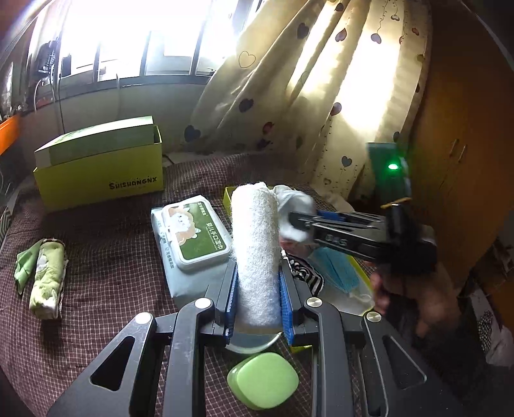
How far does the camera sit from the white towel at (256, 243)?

0.115 m

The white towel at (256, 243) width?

0.026 m

